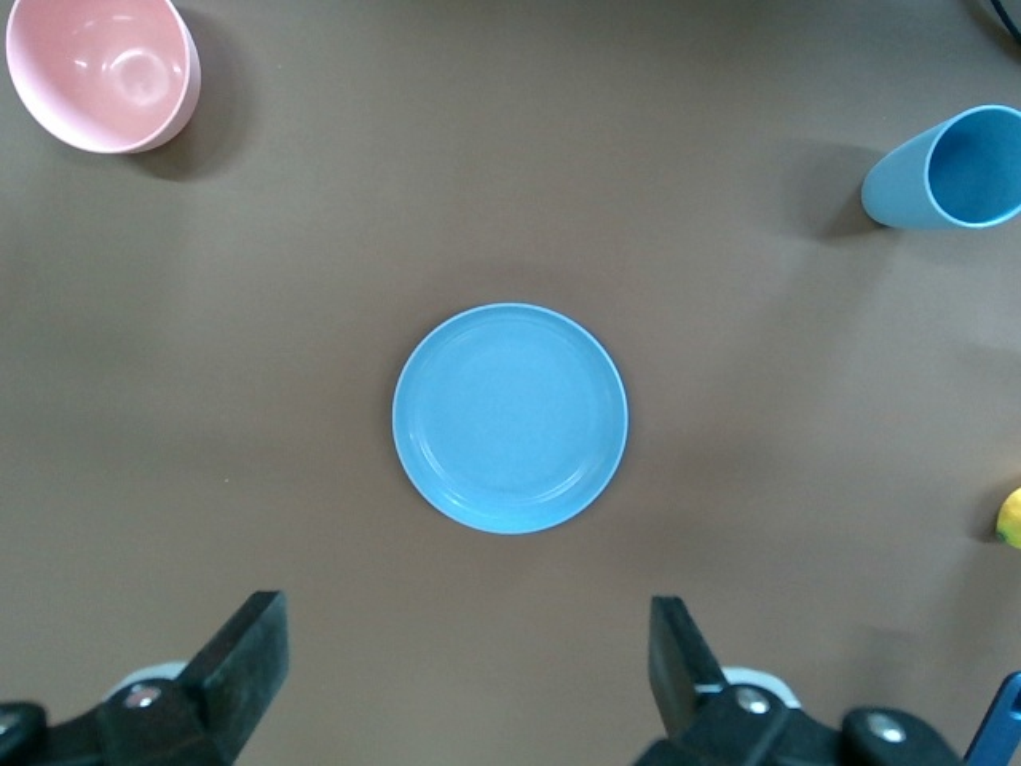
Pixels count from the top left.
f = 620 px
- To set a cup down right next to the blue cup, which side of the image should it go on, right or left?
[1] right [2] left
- [1]
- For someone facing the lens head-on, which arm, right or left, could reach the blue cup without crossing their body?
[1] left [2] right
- [1]
